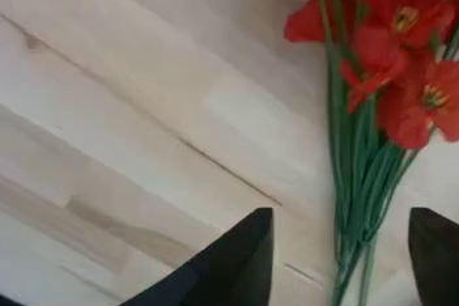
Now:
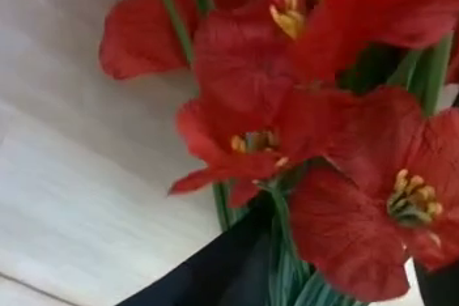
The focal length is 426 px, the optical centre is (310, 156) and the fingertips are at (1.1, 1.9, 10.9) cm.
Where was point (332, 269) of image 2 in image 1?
[395, 131]
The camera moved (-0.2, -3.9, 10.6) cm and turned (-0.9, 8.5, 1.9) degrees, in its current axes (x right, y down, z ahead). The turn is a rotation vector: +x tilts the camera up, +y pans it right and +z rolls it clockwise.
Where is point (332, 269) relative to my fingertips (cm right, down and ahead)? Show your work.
Same point in image 1: (395, 131)
Lens distortion: small
Corrected for the turn = (395, 131) rotated by (0.9, -8.5, -1.9) degrees = (330, 123)
Disparity in y = 123 - 269 = -146 px
Pixels from centre = 123 - 156 = -33 px
Depth = (focal length * move down - pixels from centre * move ahead) / disparity = (426 * (-3.9) - (-33) * 10.6) / (-146) = (-1661.4 - (-349.8)) / (-146) = -1311.6 / (-146) = 9.0 cm
Right of the camera = (x - centre x) * depth / focal length = (332 - 310) * 9.0 / 426 = 0.5 cm
Down from the camera = (y - centre y) * depth / focal length = (269 - 156) * 9.0 / 426 = 2.4 cm
From the fingertips = (right, down, depth) - fingertips = (0.5, 2.4, 9.0) - (1.1, 1.9, 10.9) = (-0.6, 0.5, -1.9) cm
Between the fingers? yes
